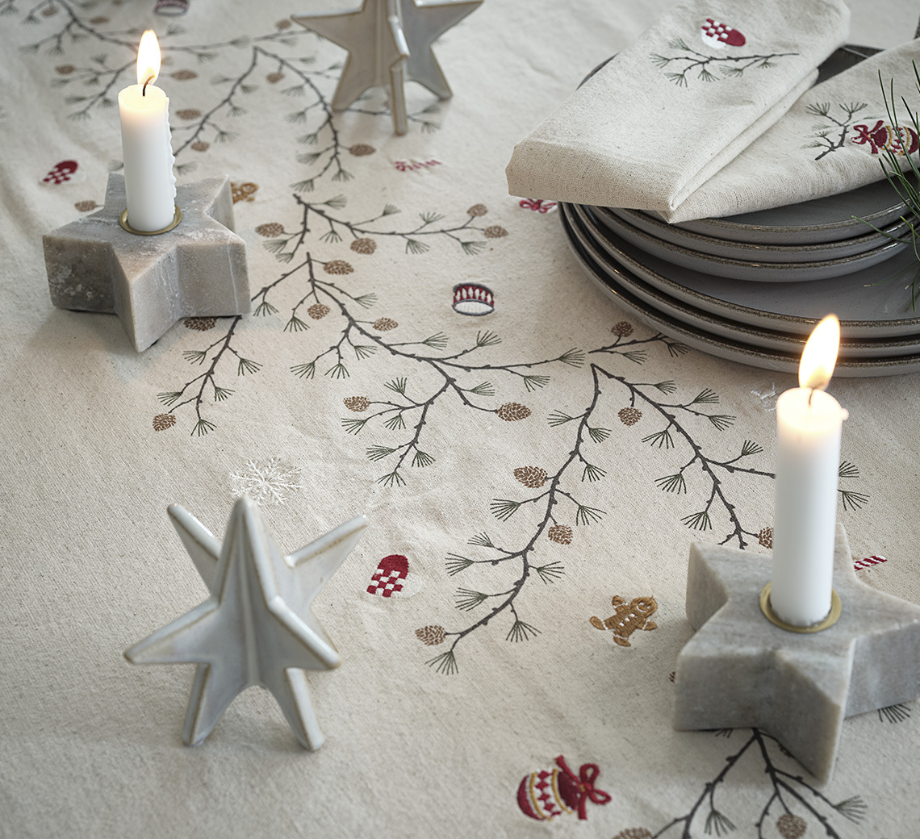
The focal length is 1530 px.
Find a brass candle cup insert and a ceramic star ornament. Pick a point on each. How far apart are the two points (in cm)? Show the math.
Brass candle cup insert: pixel (792, 627), depth ≈ 51.8 cm
Ceramic star ornament: pixel (251, 620), depth ≈ 51.9 cm
Difference across the image ≈ 18.3 cm
Depth difference = 51.9 − 51.8 = 0.1 cm
Distance = √(difference across the image² + depth difference²) = √(18.3² + 0.1²) = 18.3 cm
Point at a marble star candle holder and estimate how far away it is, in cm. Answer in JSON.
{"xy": [152, 262], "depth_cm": 69.2}
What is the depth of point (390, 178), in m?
0.85
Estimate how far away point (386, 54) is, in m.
0.88
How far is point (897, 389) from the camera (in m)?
0.69
